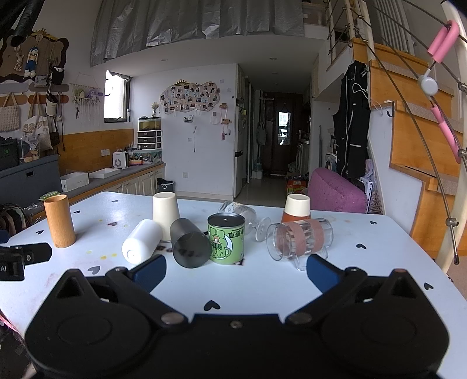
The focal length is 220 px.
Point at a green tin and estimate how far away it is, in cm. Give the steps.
Pixel: (226, 228)
Endpoints: (209, 238), (243, 238)
Apparent size = 243 - 209 = 34 px
Physical size ≈ 6.5 cm
Distance from the camera = focal length * physical size / apparent size = 220 * 6.5 / 34 = 42.1 cm
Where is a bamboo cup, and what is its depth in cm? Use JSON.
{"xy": [57, 205], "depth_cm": 37.0}
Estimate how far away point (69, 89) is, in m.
1.591
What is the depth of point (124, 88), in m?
2.659
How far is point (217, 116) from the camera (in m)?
2.745
